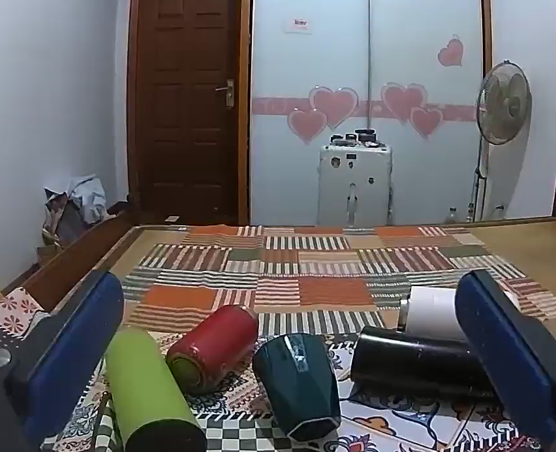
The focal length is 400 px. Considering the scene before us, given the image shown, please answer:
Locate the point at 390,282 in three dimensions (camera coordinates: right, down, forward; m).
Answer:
(0.306, 0.161, 1.072)

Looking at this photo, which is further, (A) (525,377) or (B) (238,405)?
(B) (238,405)

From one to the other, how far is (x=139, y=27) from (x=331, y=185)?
1.898 metres

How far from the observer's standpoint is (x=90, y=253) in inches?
42.54

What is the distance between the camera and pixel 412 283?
1.064m

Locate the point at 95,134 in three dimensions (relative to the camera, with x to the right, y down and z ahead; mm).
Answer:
(-1221, -567, 2431)

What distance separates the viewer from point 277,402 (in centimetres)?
32.1

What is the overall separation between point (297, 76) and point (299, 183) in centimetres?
61.9

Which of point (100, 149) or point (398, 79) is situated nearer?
point (398, 79)

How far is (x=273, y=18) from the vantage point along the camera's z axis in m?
2.068

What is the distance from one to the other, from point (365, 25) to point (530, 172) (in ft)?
4.144

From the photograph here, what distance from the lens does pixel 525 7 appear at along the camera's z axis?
165.6 centimetres

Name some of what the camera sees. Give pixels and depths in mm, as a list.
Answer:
- dark teal faceted cup [299,385]: 321 mm
- green cup [153,402]: 284 mm
- red flask [215,345]: 394 mm
- wardrobe [366,64]: 2144 mm
- black flask [420,366]: 348 mm
- white cup [433,313]: 402 mm

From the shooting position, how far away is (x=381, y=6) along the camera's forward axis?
2.038 metres

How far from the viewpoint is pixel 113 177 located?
9.300 ft

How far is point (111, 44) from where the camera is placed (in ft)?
8.220

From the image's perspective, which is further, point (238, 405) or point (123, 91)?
point (123, 91)

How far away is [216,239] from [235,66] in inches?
68.00
